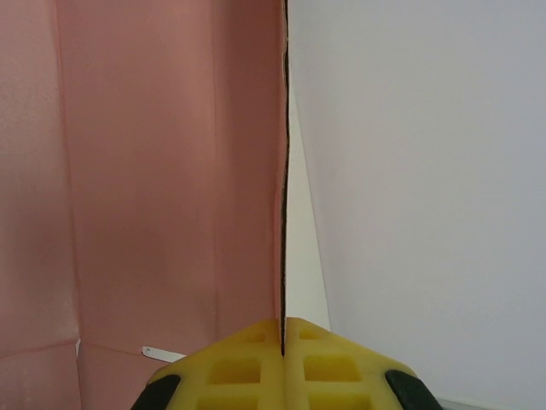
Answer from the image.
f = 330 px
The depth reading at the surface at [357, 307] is 53.8 cm.
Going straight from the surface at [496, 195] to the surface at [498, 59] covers 15.6 cm.
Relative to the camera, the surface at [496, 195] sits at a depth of 40.4 cm.
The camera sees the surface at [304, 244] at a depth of 47.6 cm.
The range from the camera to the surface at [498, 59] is 36.1 cm.
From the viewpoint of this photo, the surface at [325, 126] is 45.7 cm away.
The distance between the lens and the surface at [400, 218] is 46.0 cm.
